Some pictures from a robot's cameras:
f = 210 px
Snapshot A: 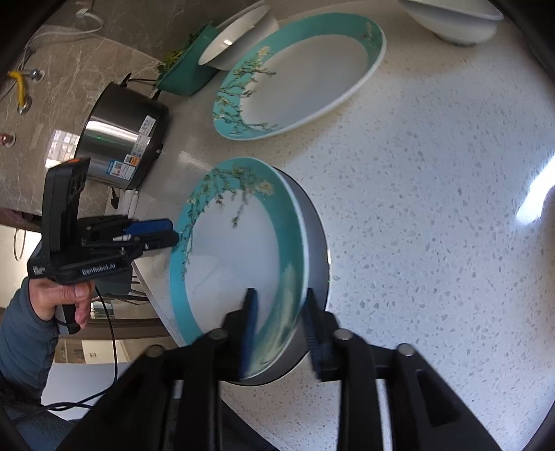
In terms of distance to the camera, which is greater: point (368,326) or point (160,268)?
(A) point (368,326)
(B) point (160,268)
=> (B) point (160,268)
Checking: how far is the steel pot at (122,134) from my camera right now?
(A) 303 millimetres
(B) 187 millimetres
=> (A) 303 millimetres
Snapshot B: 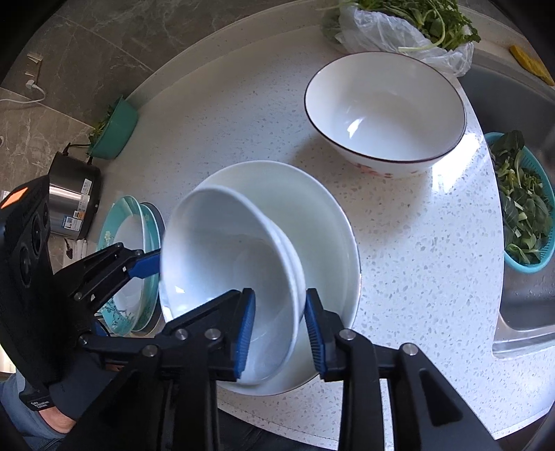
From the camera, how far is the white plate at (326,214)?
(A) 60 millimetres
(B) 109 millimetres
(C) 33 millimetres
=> (B) 109 millimetres
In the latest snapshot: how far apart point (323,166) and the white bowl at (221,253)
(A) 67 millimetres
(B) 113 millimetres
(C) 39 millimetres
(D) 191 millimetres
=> (B) 113 millimetres
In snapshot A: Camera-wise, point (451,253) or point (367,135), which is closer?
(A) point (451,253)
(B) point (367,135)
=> (A) point (451,253)
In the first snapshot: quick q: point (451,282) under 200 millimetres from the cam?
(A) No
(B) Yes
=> (B) Yes
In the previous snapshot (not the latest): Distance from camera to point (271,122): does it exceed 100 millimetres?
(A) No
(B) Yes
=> (B) Yes
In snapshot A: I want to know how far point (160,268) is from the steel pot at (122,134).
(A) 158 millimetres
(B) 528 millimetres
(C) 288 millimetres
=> (C) 288 millimetres
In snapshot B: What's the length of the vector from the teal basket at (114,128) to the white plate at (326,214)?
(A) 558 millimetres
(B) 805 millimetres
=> (A) 558 millimetres
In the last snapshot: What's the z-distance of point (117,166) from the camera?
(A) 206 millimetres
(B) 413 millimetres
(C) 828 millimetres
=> (B) 413 millimetres
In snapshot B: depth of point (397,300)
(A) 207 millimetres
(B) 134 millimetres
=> (B) 134 millimetres
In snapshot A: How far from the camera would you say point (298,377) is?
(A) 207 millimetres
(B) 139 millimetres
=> (B) 139 millimetres
